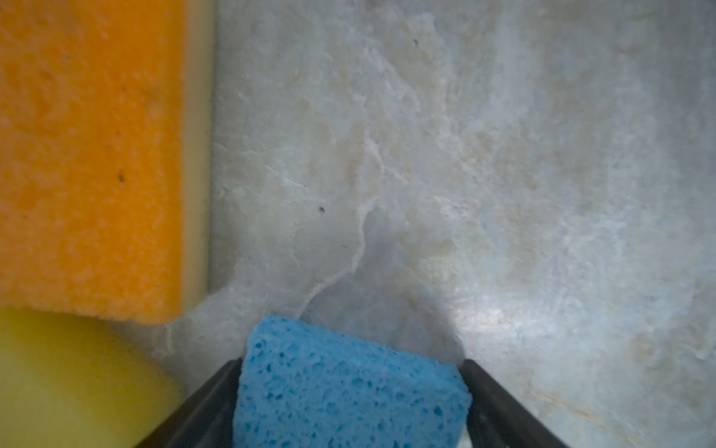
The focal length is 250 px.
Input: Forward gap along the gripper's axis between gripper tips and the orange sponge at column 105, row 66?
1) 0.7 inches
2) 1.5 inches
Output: 1
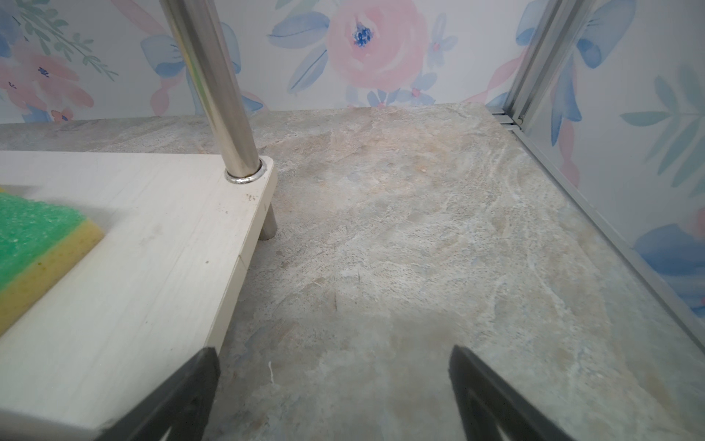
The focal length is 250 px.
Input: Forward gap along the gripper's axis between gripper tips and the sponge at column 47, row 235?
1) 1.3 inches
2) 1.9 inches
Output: 2
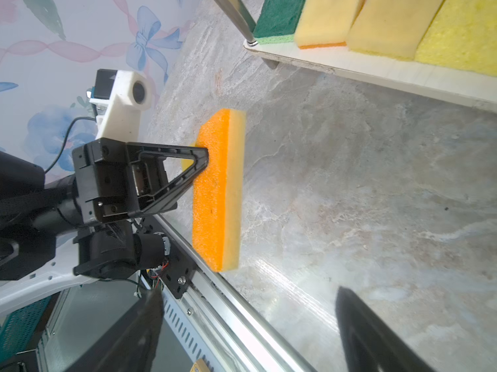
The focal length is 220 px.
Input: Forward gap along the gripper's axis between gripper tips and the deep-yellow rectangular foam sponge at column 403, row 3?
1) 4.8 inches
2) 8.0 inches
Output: 2
